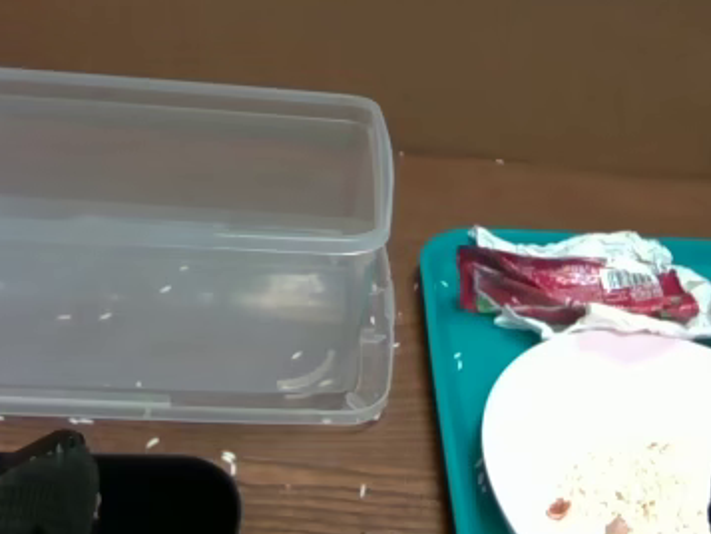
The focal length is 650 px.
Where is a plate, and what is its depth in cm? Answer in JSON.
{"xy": [600, 389], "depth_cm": 33.8}
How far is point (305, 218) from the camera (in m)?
0.459
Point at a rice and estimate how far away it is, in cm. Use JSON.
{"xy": [632, 505], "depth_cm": 28.2}
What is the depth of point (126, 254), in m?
0.263
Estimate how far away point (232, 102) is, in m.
0.406
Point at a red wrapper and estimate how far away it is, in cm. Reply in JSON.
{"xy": [544, 287], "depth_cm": 37.8}
